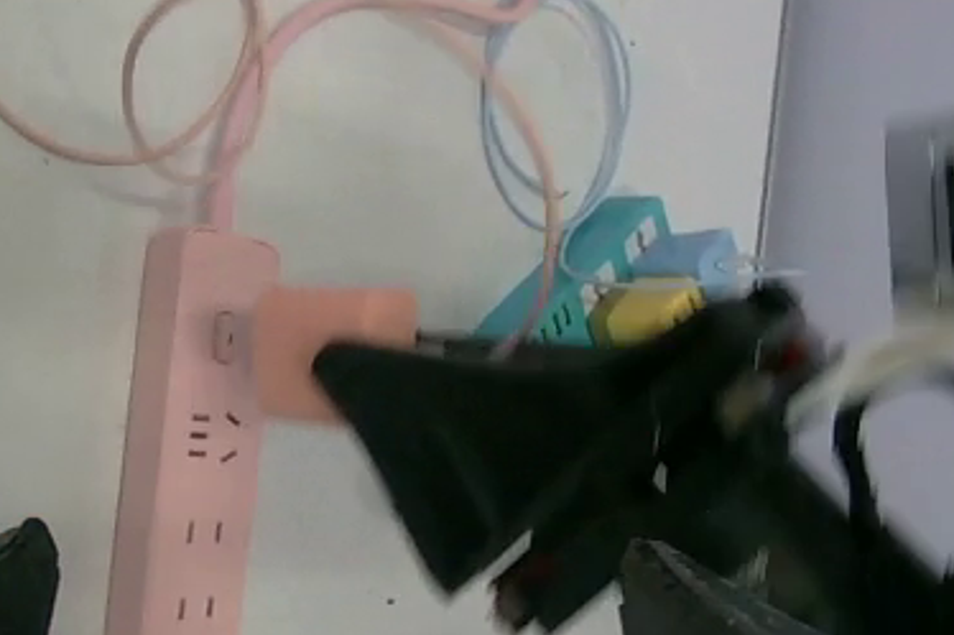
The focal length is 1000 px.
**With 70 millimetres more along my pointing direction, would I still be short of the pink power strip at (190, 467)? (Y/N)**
Y

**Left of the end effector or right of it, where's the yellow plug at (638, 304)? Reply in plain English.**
Compared with the jaws, the yellow plug at (638, 304) is off to the right.

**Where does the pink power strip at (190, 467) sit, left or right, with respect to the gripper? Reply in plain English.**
Relative to the gripper, the pink power strip at (190, 467) is on the left.

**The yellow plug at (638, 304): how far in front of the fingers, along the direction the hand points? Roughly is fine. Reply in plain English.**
Depth-wise, along the approach, the yellow plug at (638, 304) lies in front of the fingers by 29 centimetres.

